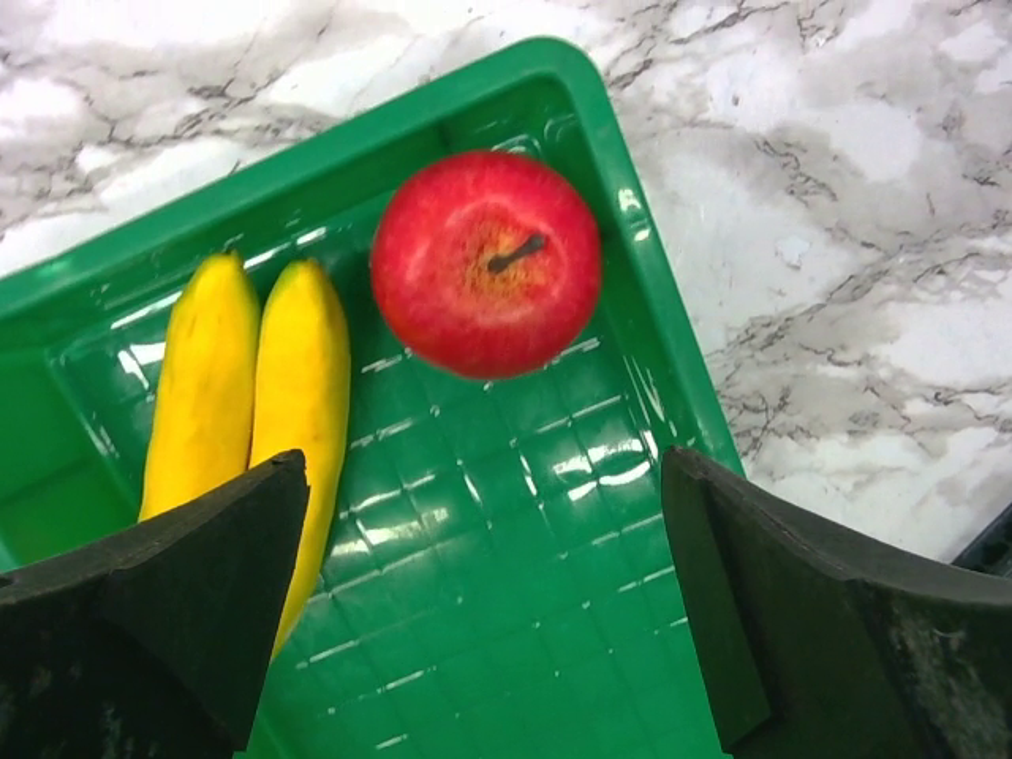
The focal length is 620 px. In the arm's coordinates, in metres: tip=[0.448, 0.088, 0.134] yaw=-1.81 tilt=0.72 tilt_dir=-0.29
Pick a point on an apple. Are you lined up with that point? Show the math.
Apple: pixel (486, 245)
Spot straight below the gripper: (486, 390)
Gap right in the picture ≈ 0.001 m
Gap up in the picture ≈ 0.055 m
Picture right, in the arm's axes = (cos(yaw), sin(yaw)) = (cos(-1.81), sin(-1.81)) = (-0.237, -0.972)
Picture up, in the arm's axes = (-sin(yaw), cos(yaw)) = (0.972, -0.237)
Move = gap right × picture right + gap up × picture up = 0.001 × (-0.237, -0.972) + 0.055 × (0.972, -0.237) = (0.053, -0.014) m
Goal = tip + move = (0.448, 0.088) + (0.053, -0.014) = (0.501, 0.074) m
Length of the move = √(0.053² + (-0.014)²) = 0.055 m
Lined up (within 0.02 m)? 0.055 ≥ 0.02, so no
